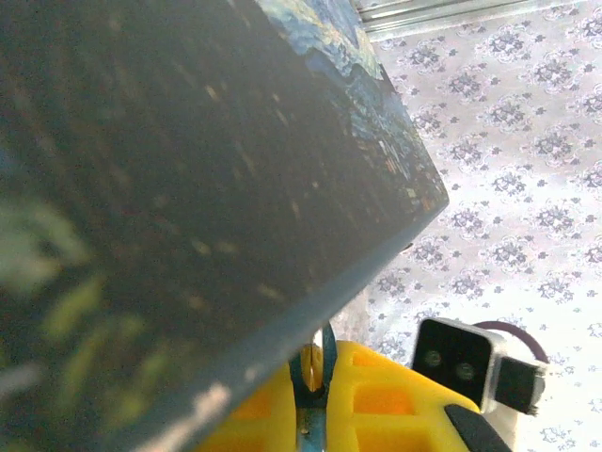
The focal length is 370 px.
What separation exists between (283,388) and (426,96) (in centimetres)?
67.8

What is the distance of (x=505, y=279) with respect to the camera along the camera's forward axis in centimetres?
61.0

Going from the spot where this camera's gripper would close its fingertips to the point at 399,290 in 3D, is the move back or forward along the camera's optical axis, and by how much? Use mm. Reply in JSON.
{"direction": "forward", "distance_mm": 579}

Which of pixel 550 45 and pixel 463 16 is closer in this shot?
pixel 550 45

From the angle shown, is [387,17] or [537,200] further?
[387,17]

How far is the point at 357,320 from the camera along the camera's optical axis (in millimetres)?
558

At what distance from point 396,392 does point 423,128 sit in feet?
2.139

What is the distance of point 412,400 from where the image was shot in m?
0.064

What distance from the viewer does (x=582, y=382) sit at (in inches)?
22.49

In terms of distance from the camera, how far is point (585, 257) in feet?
1.868

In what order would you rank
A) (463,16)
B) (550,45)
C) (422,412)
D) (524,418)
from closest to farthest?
(422,412)
(524,418)
(550,45)
(463,16)

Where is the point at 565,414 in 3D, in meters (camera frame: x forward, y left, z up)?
(0.580, -0.413, -0.299)

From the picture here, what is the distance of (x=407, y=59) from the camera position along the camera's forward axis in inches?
26.18

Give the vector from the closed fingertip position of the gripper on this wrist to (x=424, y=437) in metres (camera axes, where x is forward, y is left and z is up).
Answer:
(-0.037, -0.017, 0.003)

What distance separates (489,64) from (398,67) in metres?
0.152

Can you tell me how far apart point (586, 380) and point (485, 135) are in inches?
16.54

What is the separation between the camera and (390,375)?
73 mm

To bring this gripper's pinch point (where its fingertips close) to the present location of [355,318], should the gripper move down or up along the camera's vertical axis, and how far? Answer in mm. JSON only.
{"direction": "down", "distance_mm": 100}

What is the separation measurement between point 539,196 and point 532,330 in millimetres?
219

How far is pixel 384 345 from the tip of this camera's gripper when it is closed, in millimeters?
632

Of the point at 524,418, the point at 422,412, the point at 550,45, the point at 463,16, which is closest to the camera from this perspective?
the point at 422,412

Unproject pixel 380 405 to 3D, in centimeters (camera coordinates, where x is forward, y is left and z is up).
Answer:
(7.1, -1.4, -3.4)

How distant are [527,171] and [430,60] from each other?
0.834ft

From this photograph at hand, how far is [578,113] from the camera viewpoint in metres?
0.571

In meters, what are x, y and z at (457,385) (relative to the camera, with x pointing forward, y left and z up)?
(0.191, -0.079, -0.083)

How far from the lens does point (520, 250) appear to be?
1.975 feet

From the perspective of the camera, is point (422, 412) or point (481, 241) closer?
point (422, 412)
